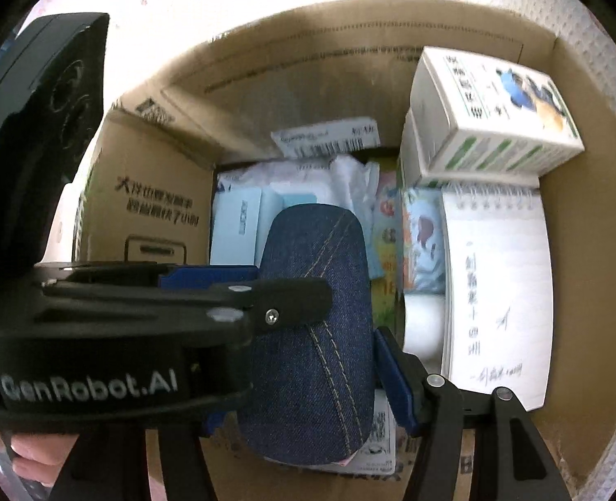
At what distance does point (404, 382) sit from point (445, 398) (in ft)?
0.054

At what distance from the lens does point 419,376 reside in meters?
0.076

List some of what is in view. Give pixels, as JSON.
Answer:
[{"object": "spiral notepad", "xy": [499, 282]}, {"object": "white carton", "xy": [491, 110]}, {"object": "white roll", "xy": [423, 323]}]

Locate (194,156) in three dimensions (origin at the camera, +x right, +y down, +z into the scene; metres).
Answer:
(-0.105, -0.088, 0.205)

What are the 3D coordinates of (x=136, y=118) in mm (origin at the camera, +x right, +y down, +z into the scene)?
(-129, -102, 139)

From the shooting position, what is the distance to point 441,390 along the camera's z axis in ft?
0.215

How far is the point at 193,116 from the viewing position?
0.152 m

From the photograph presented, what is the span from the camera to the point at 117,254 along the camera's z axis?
0.142 metres

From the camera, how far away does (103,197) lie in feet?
0.418

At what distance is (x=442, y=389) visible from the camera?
0.066 m

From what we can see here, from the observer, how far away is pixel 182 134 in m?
0.174

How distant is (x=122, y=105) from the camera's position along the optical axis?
4.74 inches
